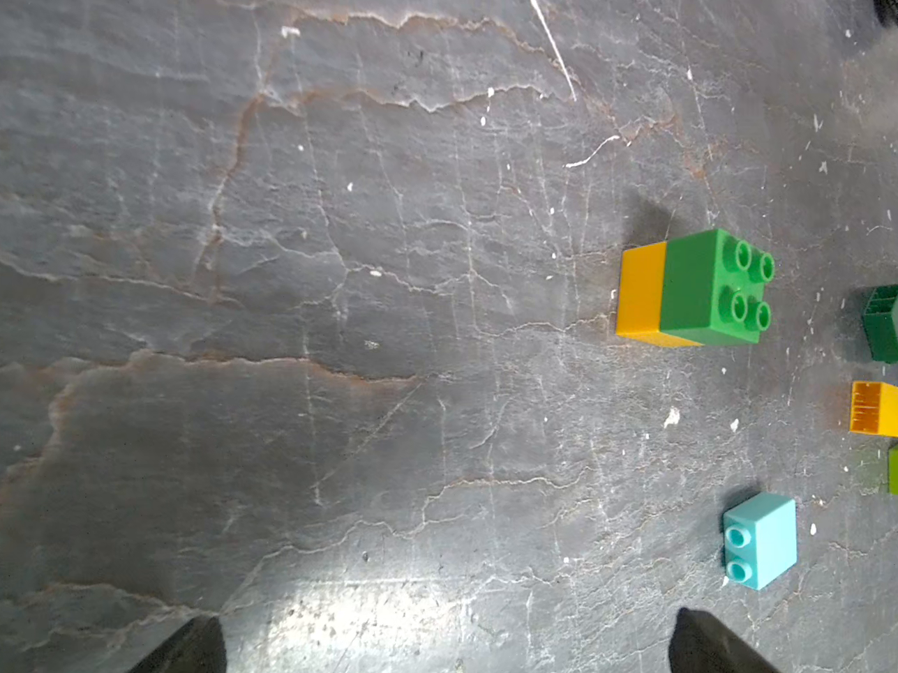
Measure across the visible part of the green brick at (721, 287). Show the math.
Physical size ≈ 3.5 cm
Endpoints: (664, 283), (763, 291)
Size in the image = √((763 - 664)² + (291 - 283)²) = 99 px
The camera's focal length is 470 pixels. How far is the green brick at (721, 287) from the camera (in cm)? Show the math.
Distance from the camera = focal length × physical size / size in the image = 470 × 3.5 / 99 = 16.6 cm
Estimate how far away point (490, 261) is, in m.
0.152
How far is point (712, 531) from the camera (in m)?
0.223
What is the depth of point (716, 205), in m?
0.220
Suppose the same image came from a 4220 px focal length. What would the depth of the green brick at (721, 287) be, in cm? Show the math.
Distance from the camera = focal length × physical size / size in the image = 4220 × 3.5 / 99 = 149.2 cm
